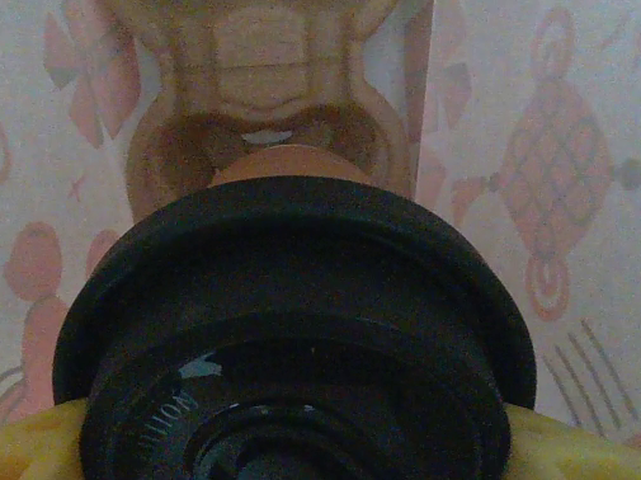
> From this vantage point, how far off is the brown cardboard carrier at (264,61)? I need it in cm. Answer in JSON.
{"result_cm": 17.1}
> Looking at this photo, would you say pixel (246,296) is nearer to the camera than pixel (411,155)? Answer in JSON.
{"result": true}
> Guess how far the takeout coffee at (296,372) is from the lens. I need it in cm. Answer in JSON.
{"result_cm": 7.0}
